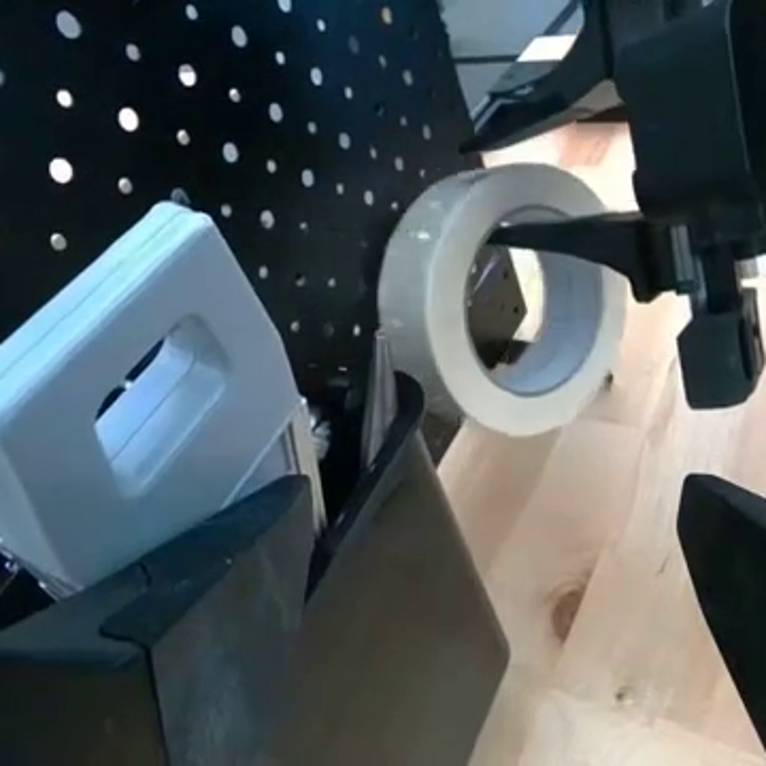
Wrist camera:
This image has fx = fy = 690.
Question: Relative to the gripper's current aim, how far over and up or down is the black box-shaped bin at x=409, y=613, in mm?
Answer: 19 mm to the left, 57 mm down

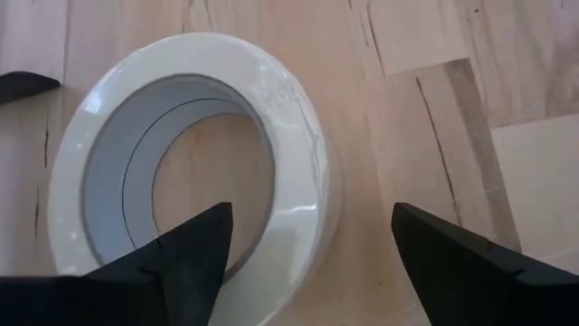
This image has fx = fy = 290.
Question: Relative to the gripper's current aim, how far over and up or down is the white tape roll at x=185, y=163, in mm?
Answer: 58 mm to the left, 11 mm up

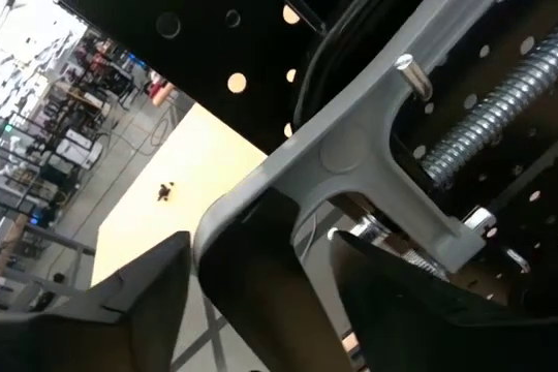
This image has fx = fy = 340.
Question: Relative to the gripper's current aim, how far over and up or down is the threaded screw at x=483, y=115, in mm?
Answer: 66 mm to the right, 42 mm up

